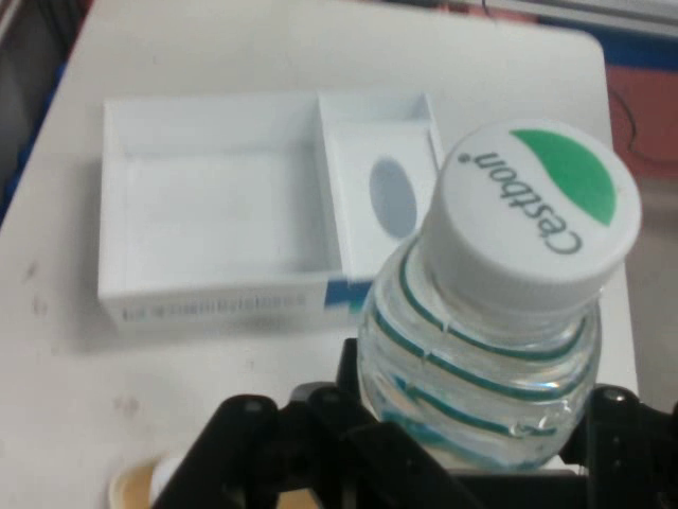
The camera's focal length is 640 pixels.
How do the spot at <358, 56> and the box @ <222, 223> compare, which is closer to the camera?
A: the spot at <358, 56> B: the box @ <222, 223>
B
In this picture, how far from the camera is the spot at <175, 317>?
A: 27.7 cm B: 53.0 cm
B
delta depth the spot at <66, 110> vs the spot at <18, 335>?
A: 20.7 cm B: 12.4 cm
B
Give me the range from the camera to the spot at <107, 491>.
A: 78.1 cm B: 50.6 cm C: 32.8 cm
B
whats closer to the camera the spot at <613, 349> or the spot at <594, 97>
A: the spot at <594, 97> B: the spot at <613, 349>
B
How far does the spot at <594, 97> sit from the box @ <222, 223>?
A: 21.1 cm B: 217.7 cm C: 46.0 cm D: 100.1 cm
C
